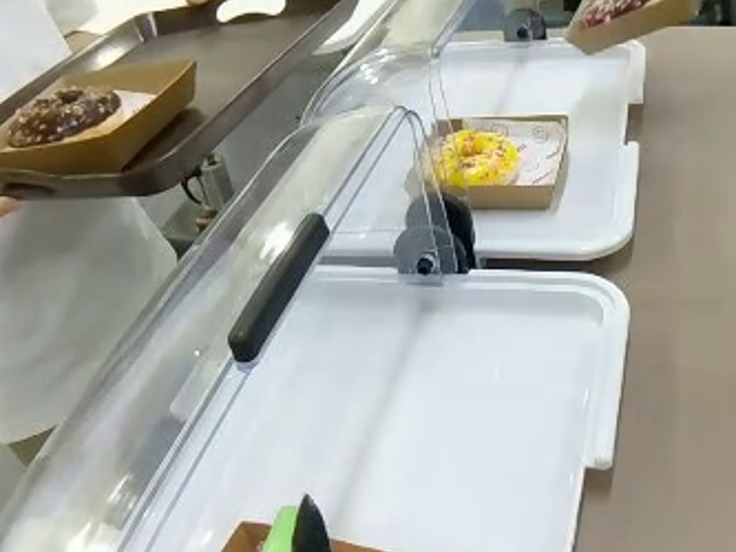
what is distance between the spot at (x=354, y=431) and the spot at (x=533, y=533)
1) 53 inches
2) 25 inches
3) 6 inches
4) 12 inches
3
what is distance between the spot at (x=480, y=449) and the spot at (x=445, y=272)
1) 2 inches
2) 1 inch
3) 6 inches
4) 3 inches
3
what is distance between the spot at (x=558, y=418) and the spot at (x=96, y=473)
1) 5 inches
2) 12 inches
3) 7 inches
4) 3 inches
2
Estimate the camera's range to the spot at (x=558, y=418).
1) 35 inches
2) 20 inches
2
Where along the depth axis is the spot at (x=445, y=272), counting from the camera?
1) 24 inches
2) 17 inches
1
